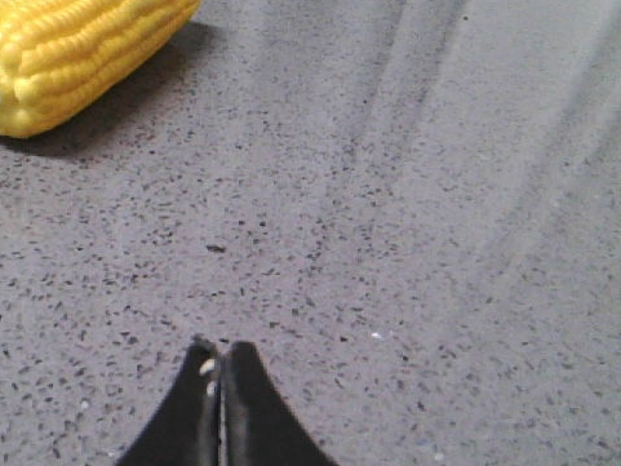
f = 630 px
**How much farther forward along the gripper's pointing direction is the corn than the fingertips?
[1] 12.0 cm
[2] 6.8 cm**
1

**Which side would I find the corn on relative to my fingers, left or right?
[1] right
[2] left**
2

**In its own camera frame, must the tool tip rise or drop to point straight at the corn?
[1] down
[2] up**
2

